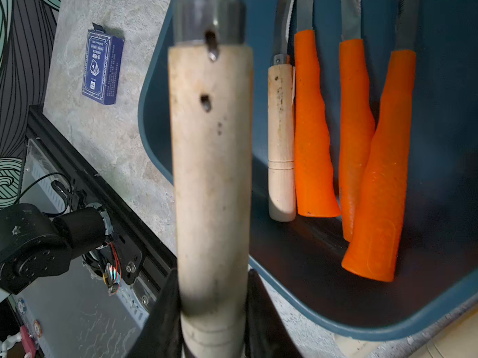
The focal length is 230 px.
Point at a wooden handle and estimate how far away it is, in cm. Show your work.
Pixel: (280, 72)
Edges: (268, 143), (293, 142)
Size in pixels = √((293 - 268)² + (143 - 142)²) = 25 px
Real size ≈ 2.0 cm
Depth = focal length · real size / size in pixels = 230 · 2.0 / 25 = 18.4 cm
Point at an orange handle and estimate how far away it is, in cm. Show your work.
Pixel: (315, 172)
Edges: (294, 40), (319, 216)
Size in pixels = √((319 - 294)² + (216 - 40)²) = 178 px
Real size ≈ 13.9 cm
Depth = focal length · real size / size in pixels = 230 · 13.9 / 178 = 18.0 cm
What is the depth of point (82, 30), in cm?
37.5
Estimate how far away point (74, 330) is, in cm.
46.9
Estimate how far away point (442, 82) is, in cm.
15.7
